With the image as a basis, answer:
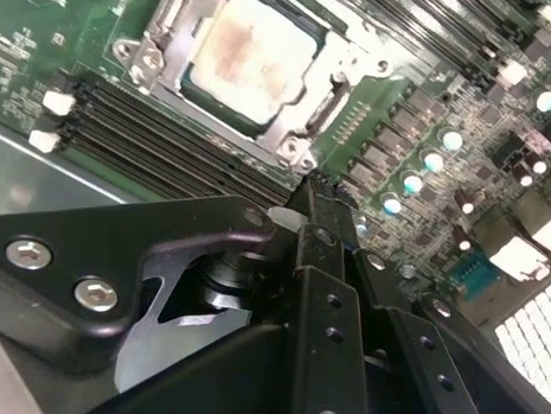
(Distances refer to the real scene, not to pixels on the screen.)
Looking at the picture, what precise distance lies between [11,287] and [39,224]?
0.050 ft

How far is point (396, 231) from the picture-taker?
0.792ft

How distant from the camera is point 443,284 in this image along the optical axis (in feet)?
0.842

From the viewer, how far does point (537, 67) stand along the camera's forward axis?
19.6 cm

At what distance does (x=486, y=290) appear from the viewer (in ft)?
0.788

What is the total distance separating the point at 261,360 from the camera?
0.254ft

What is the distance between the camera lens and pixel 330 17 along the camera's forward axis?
0.620ft

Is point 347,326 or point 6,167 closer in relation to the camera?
point 347,326

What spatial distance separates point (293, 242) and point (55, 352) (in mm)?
65

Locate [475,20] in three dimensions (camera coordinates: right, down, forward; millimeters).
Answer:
(80, -74, 187)

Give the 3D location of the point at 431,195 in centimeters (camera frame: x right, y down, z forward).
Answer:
(7.7, -0.6, 22.9)

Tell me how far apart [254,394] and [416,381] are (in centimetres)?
2.9

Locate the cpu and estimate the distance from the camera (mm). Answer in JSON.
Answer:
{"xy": [254, 58], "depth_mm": 194}

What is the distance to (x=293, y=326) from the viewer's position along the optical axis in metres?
0.083

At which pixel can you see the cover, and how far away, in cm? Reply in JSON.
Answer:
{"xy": [352, 63], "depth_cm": 19.5}

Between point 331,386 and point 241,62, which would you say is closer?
point 331,386

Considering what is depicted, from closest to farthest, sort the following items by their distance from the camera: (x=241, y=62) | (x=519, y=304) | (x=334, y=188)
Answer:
(x=334, y=188)
(x=241, y=62)
(x=519, y=304)

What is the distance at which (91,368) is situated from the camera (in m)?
0.069

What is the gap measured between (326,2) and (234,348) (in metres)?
0.153
